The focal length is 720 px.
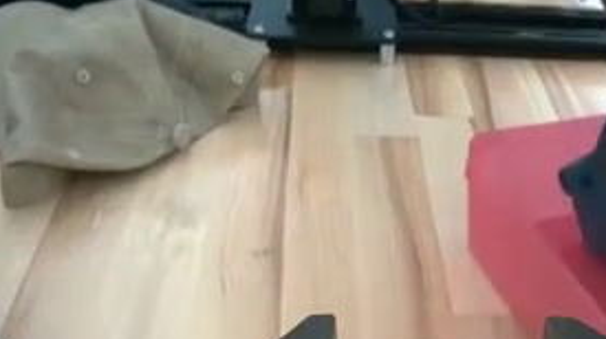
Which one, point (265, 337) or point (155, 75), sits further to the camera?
point (155, 75)

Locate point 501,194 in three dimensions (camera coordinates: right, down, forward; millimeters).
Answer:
(101, 13, 354)

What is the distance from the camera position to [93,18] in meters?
0.475

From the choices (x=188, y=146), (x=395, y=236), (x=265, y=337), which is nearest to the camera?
(x=265, y=337)

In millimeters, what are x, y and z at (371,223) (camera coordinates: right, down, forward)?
(43, 33, 434)

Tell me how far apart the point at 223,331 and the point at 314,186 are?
0.132 m

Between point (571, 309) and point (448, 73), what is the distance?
31.6cm

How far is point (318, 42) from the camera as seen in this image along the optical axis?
59.8cm

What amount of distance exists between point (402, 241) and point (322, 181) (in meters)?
0.075

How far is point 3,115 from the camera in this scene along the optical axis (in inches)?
18.42

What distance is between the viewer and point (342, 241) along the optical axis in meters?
0.420

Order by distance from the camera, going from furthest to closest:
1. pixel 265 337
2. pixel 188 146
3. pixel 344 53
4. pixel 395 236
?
pixel 344 53 > pixel 188 146 > pixel 395 236 > pixel 265 337

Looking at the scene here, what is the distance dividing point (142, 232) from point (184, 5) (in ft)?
0.901

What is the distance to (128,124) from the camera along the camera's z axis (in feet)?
1.541

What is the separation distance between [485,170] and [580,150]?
7.2 centimetres

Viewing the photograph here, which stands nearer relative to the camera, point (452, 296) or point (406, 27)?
point (452, 296)

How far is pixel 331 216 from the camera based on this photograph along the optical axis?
17.29 inches

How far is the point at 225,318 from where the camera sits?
0.372m

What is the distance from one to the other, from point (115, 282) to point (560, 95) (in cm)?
37.3

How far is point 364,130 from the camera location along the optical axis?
20.32 inches

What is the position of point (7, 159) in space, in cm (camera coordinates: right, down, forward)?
(-16.6, -0.5, 42.7)

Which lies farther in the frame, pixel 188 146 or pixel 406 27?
pixel 406 27

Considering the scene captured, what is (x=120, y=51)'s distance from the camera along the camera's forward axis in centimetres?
46.9
